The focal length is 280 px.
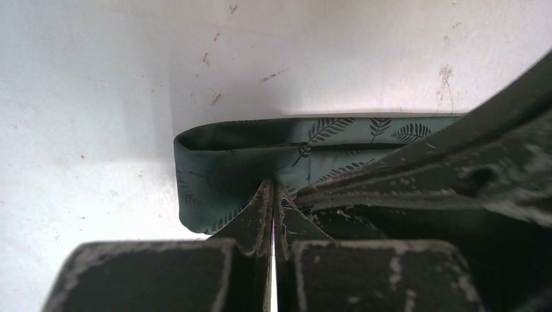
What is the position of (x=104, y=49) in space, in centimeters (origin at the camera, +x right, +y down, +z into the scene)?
(-7.9, -4.9, 12.6)

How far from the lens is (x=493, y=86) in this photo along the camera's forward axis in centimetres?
20.6

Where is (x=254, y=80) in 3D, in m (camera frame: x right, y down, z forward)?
(-0.013, -0.041, 0.152)

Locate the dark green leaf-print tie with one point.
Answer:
[221,169]

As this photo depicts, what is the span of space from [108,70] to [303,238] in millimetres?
118

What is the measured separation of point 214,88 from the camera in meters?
0.147

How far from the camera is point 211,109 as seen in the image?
5.94 inches

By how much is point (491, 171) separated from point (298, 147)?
0.294 ft

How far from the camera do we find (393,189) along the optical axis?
8.9 centimetres

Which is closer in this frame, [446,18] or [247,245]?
[247,245]

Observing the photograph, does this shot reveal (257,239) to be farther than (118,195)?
No

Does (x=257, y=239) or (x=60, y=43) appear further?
(x=60, y=43)

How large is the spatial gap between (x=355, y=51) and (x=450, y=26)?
6.8 cm

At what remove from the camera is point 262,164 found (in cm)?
14.2

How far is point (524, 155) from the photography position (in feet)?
0.211

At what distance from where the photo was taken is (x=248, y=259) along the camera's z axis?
4.2 centimetres

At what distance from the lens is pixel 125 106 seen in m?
0.138
